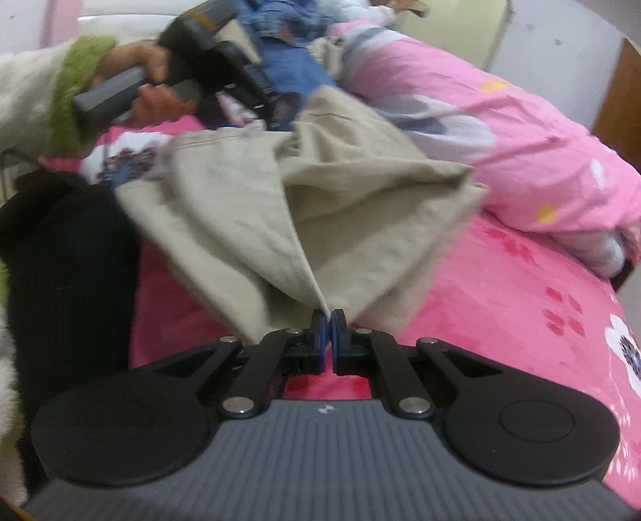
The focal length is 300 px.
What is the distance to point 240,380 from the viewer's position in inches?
2.62

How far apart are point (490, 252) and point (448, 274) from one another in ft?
0.520

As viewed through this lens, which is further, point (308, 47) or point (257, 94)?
point (308, 47)

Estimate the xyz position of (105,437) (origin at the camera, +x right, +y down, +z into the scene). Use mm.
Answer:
(-44, 38, 38)

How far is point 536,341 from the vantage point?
0.987ft

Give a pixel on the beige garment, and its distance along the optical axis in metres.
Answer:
[320,209], 0.182 metres

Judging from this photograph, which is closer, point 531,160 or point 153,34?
point 531,160

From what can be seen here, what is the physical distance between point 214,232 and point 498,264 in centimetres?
44.4

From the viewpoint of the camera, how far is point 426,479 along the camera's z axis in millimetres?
37

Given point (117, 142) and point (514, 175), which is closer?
point (117, 142)

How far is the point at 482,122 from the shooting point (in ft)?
1.634

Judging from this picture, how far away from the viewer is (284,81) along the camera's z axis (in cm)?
54.7

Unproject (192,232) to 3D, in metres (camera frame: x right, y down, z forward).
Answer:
(-0.071, -0.010, 0.146)

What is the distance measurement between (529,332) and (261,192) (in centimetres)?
36.2

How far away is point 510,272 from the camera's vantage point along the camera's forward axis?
42.6 cm

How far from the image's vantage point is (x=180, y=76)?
0.749 feet

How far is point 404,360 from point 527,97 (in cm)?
74.2

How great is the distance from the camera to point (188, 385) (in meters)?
0.061
